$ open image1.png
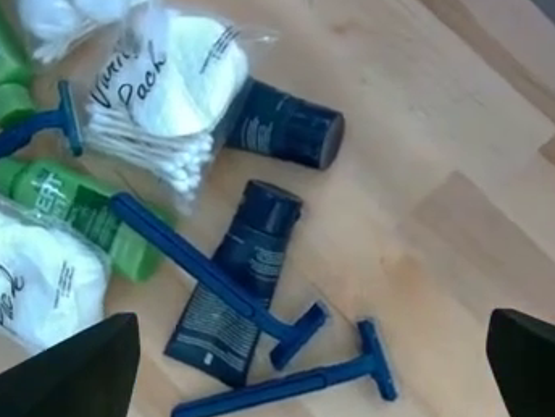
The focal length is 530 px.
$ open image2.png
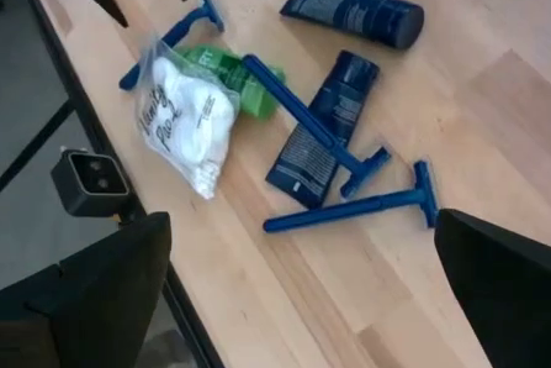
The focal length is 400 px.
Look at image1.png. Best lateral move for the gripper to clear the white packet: right.
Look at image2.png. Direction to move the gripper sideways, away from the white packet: right.
